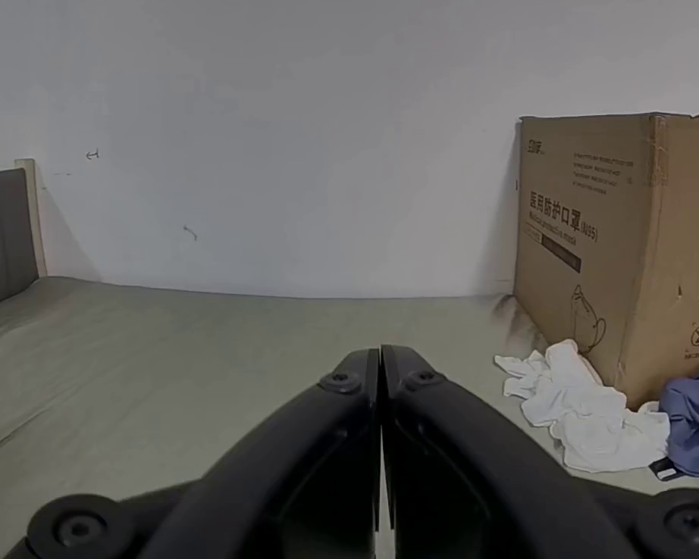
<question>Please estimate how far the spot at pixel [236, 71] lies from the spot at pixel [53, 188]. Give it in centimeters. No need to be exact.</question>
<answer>The distance is about 75 cm.</answer>
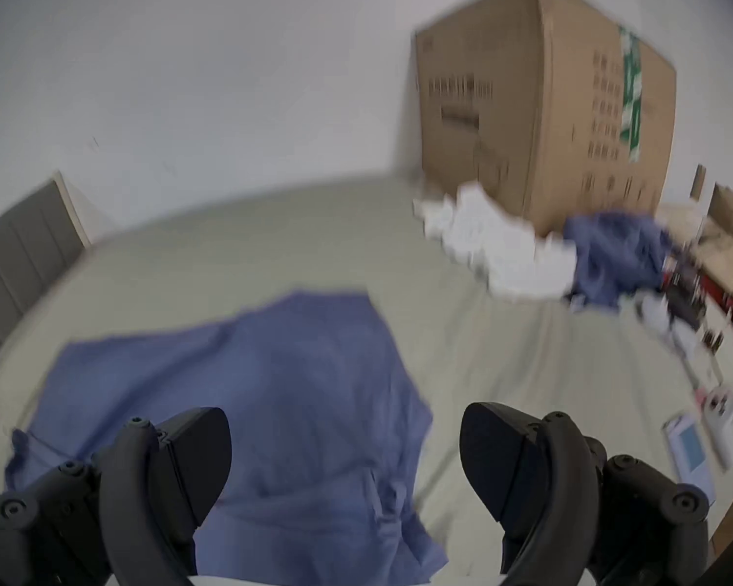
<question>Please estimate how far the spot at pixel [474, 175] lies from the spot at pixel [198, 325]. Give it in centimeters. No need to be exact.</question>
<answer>The distance is about 66 cm.</answer>
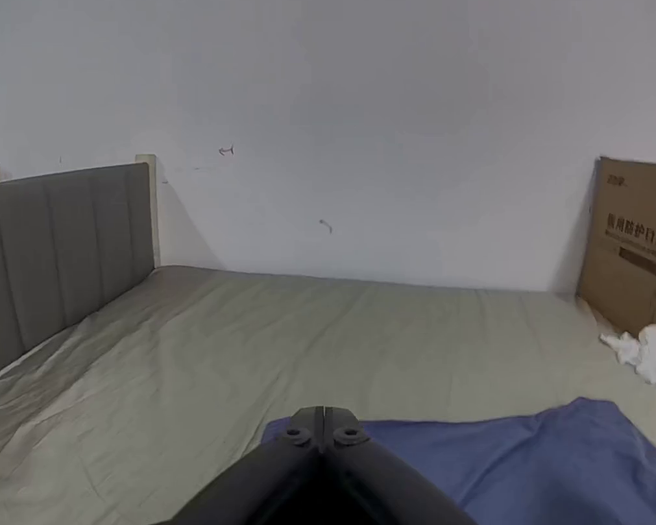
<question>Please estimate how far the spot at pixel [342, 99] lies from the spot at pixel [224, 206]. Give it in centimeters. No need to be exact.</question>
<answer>The distance is about 51 cm.</answer>
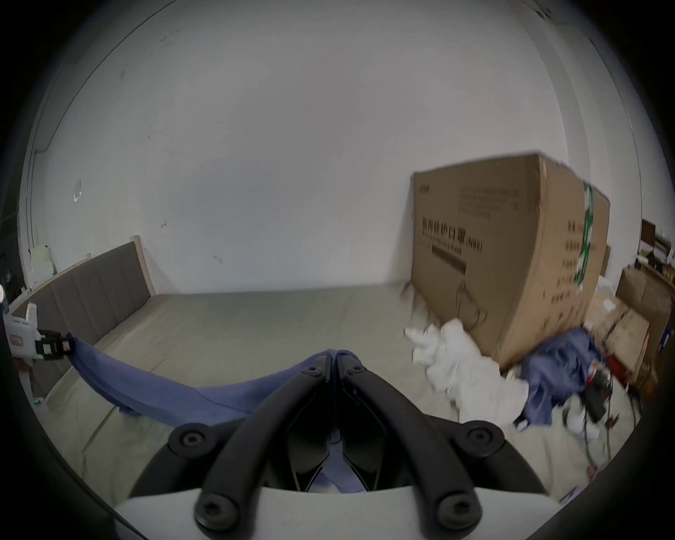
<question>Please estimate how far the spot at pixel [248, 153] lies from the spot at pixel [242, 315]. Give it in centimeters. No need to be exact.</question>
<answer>The distance is about 67 cm.</answer>
